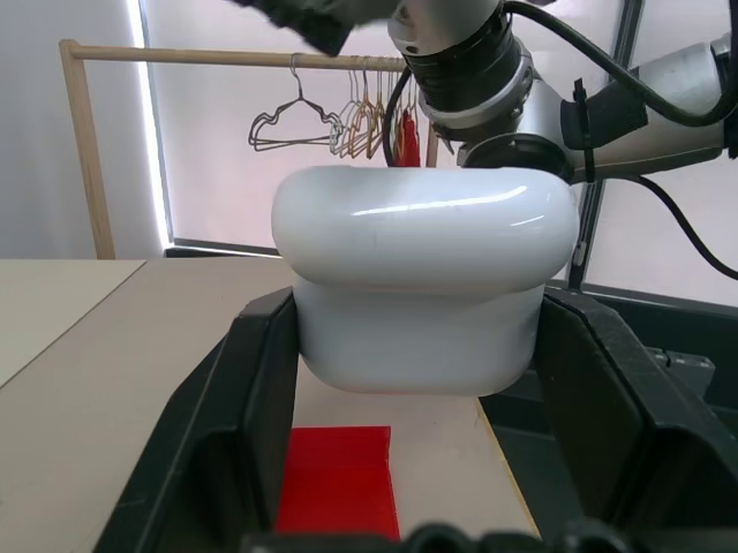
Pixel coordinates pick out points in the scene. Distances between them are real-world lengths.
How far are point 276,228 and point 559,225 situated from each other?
4.9 centimetres

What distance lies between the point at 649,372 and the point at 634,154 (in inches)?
10.47

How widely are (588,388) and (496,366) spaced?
0.83 inches

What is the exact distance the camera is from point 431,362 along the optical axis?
0.300 ft

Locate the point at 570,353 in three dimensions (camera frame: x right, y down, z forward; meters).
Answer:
(0.035, 0.013, 0.079)

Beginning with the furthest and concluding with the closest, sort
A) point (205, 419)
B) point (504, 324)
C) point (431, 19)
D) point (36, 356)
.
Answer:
point (36, 356) → point (431, 19) → point (504, 324) → point (205, 419)

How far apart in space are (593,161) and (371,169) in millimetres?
258

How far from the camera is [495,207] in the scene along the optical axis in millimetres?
75

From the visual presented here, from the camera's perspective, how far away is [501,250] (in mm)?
75

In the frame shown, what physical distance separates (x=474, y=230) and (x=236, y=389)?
0.045 m

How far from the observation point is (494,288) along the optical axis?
80mm

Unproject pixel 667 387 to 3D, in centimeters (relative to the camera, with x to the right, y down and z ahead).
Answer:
(4.2, 1.5, 6.3)

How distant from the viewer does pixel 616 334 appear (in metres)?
0.074

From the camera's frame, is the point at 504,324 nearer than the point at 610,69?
Yes

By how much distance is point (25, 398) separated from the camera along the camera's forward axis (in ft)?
1.155

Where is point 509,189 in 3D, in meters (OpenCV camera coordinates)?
(0.024, -0.015, 0.078)

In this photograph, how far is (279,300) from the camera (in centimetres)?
9.4

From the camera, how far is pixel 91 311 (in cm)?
49.5

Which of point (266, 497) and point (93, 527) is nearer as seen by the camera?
point (266, 497)

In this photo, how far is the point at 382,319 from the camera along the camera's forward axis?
3.49 inches

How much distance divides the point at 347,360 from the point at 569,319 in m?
0.043

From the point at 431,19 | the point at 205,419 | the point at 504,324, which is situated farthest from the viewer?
the point at 431,19
